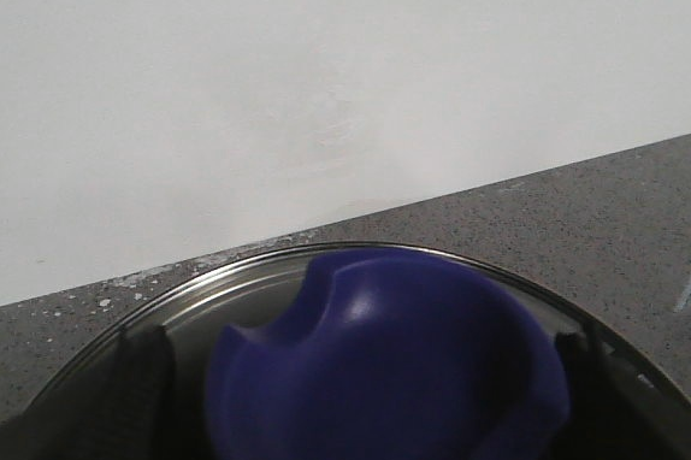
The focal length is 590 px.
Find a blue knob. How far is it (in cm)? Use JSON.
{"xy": [403, 391], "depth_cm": 10.9}
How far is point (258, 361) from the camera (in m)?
0.104
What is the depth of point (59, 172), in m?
0.322
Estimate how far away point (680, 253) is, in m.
0.422
